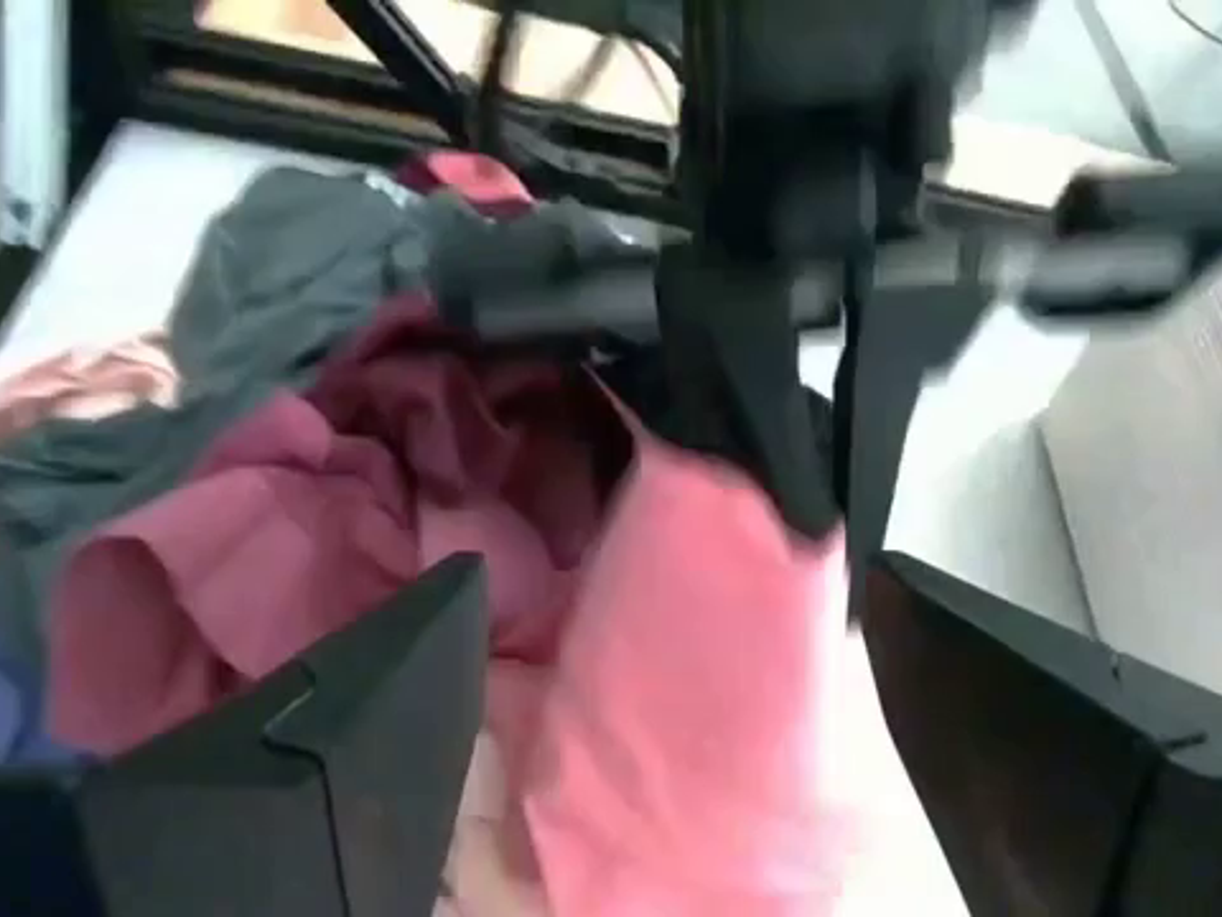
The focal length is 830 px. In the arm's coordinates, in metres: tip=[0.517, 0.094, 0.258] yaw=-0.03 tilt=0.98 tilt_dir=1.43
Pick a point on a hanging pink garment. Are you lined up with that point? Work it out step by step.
Hanging pink garment: at (691, 648)
Where the gripper would land, going straight down: (518, 875)
Offset right in the image ≈ 0.025 m
Offset up in the image ≈ 0.027 m
Image right, in the arm's axes = (cos(yaw), sin(yaw)) = (cos(-0.03), sin(-0.03)) = (1.000, -0.030)
Image up, in the arm's axes = (-sin(yaw), cos(yaw)) = (0.030, 1.000)
Move = offset right * image right + offset up * image up = 0.025 * (1.000, -0.030) + 0.027 * (0.030, 1.000) = (0.026, 0.026) m
Goal = tip + move = (0.517, 0.094) + (0.026, 0.026) = (0.543, 0.120) m
Distance to move = sqrt(0.026^2 + 0.026^2) = 0.037 m
Lined up (within 0.02 m)? 0.037 >= 0.02, so no
